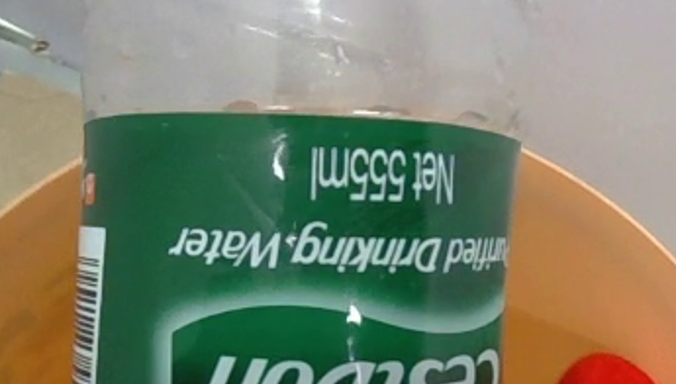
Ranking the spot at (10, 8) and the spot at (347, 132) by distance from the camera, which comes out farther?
It would be the spot at (10, 8).
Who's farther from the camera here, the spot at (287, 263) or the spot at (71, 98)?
Looks like the spot at (71, 98).
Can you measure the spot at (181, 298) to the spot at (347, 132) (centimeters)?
That's roughly 2.5 centimeters.
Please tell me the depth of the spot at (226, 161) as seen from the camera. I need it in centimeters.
9.1 centimeters, roughly.
